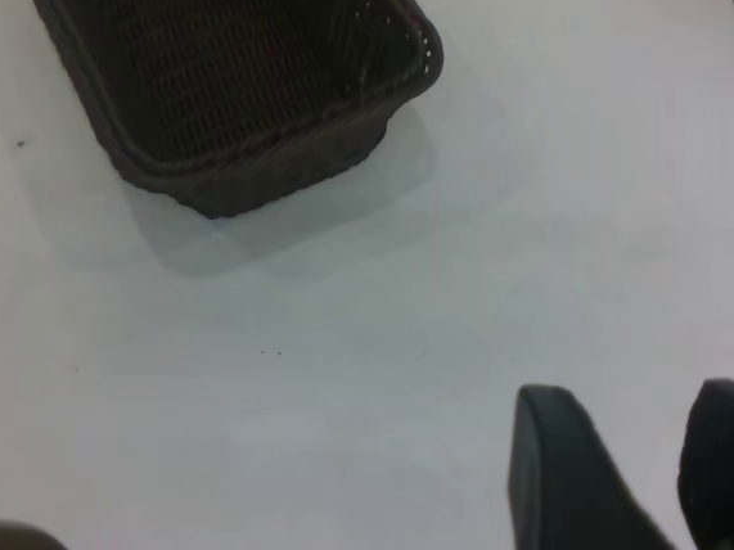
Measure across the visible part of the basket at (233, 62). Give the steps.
Physical size ≈ 20.3 cm
Edges: (68, 75), (440, 75)
Size in pixels = 440 − 68 = 372 px
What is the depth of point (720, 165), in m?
0.525
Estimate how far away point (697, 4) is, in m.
0.601
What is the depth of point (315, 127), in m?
0.407
